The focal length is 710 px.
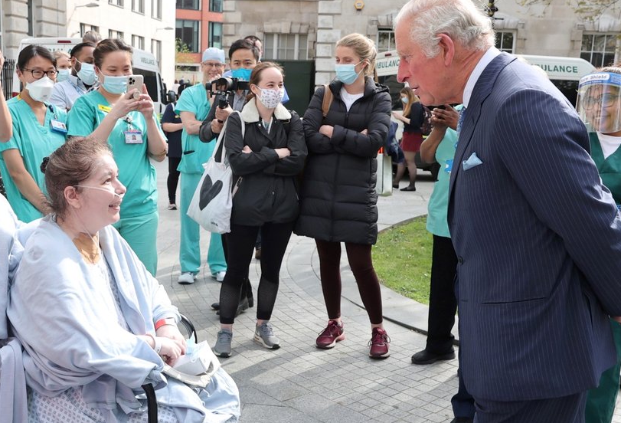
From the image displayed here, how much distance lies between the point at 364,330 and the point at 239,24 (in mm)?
23072

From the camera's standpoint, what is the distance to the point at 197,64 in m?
67.7

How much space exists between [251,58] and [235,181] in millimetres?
1663

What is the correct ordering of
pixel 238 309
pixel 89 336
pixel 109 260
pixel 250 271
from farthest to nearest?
pixel 250 271, pixel 238 309, pixel 109 260, pixel 89 336

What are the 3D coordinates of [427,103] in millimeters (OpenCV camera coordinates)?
(428, -393, 2625)

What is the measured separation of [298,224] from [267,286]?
0.50 meters

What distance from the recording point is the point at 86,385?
2.53m

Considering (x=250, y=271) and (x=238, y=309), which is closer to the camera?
(x=238, y=309)

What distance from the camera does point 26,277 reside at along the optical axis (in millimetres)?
2521

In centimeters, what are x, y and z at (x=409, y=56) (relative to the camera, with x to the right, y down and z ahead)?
(33, -52, 243)

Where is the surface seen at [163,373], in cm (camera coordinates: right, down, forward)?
(-56, 62, 269)

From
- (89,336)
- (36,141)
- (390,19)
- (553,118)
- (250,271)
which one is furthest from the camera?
(390,19)

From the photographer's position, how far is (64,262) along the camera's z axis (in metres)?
2.57

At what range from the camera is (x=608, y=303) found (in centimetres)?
223

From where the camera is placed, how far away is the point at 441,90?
2470 mm

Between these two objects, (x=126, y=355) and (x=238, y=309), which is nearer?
(x=126, y=355)

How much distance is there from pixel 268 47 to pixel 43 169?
25.1 metres

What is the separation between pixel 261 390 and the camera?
4449mm

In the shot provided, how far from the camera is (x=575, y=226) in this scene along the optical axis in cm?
208

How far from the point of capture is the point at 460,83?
2429 millimetres

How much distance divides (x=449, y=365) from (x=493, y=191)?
2.98 meters

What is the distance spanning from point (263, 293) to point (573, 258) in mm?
3265

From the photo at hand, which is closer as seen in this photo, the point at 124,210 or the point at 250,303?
the point at 124,210
